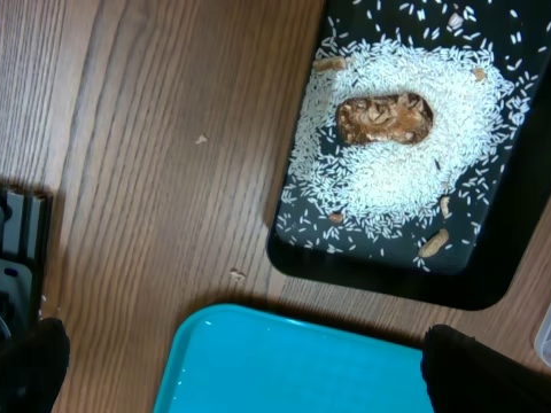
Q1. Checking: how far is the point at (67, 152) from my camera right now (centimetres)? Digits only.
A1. 28.1

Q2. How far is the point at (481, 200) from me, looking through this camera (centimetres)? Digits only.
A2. 30.8

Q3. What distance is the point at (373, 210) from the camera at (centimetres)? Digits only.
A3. 30.6

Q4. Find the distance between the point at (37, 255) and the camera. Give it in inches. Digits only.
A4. 11.4

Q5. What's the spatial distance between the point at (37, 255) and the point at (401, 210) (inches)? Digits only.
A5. 11.7

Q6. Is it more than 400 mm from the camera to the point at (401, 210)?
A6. Nope.

